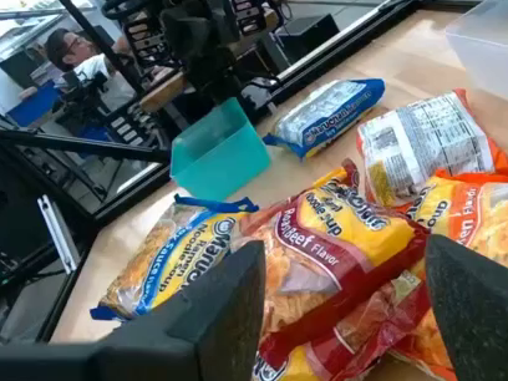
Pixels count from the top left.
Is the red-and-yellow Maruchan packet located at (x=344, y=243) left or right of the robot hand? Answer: Pretty sure it's right.
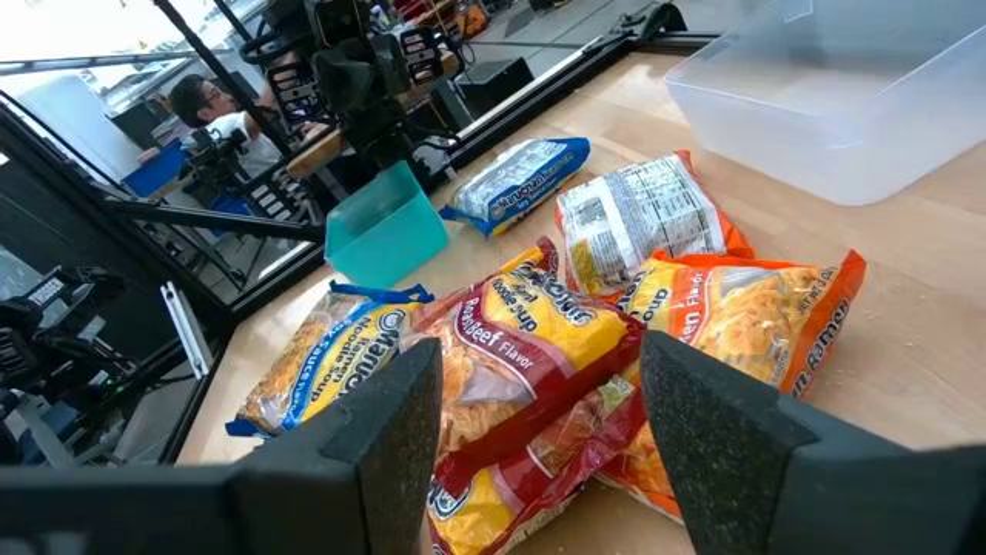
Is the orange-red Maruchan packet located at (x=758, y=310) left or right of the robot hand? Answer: Pretty sure it's right.
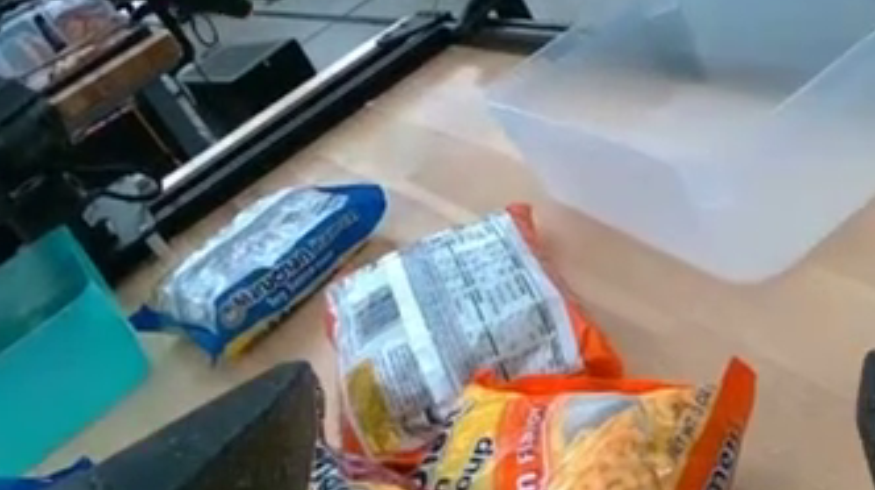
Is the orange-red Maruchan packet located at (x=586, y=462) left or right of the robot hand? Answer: Pretty sure it's right.
